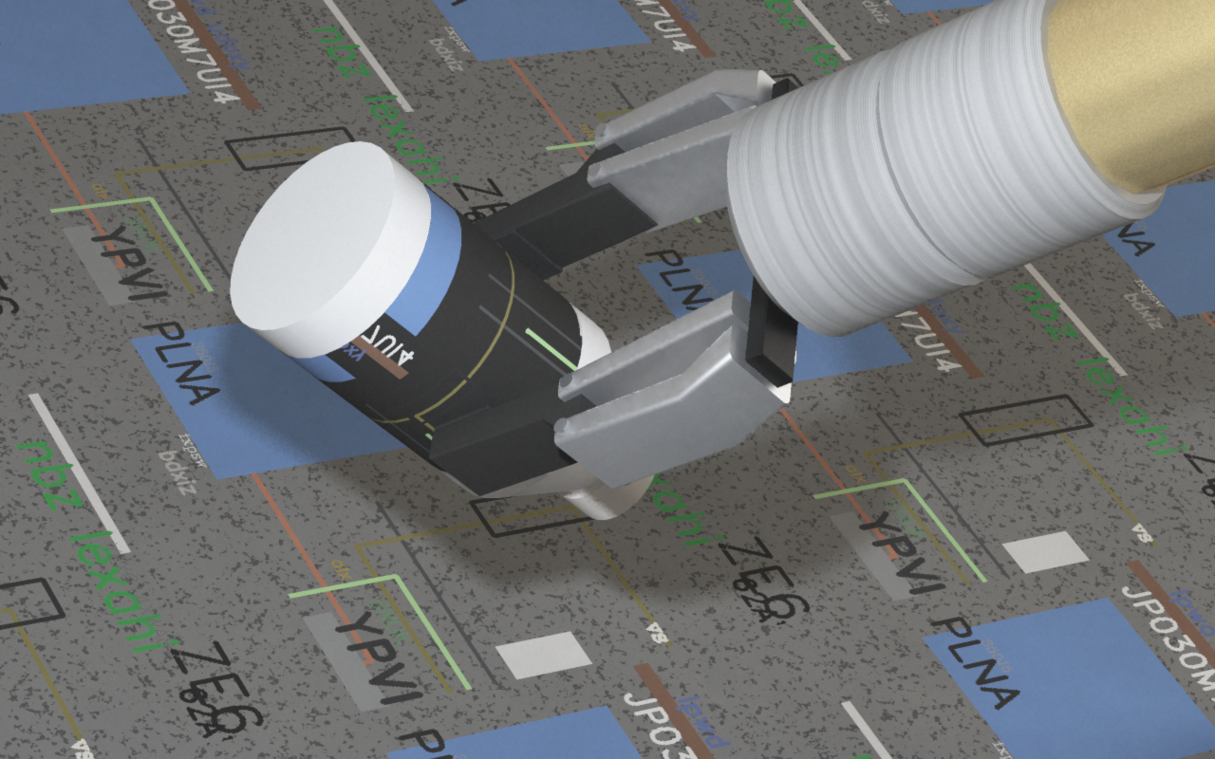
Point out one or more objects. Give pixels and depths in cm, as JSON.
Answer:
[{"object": "bottle", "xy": [410, 308], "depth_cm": 101.7}]

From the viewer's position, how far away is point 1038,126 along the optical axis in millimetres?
924

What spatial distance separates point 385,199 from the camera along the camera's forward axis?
101.5 cm

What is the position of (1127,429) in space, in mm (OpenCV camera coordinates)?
(207, 20, 1477)

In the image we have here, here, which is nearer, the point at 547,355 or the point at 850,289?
the point at 850,289

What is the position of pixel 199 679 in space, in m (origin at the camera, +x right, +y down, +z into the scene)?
(-0.136, 0.101, 1.244)

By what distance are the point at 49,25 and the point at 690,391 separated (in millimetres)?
614

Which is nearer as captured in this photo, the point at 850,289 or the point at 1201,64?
the point at 1201,64

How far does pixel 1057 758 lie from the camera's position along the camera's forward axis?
1.31 metres

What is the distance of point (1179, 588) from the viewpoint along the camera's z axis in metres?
1.41

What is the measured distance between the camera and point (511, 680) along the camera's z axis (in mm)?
1280

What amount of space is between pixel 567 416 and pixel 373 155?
94 mm

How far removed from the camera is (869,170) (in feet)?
3.12

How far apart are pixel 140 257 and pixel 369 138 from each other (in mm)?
136

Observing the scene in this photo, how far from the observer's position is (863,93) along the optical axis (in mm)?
961

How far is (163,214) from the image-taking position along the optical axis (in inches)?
56.57

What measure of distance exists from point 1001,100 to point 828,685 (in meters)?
0.43

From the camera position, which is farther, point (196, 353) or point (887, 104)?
point (196, 353)
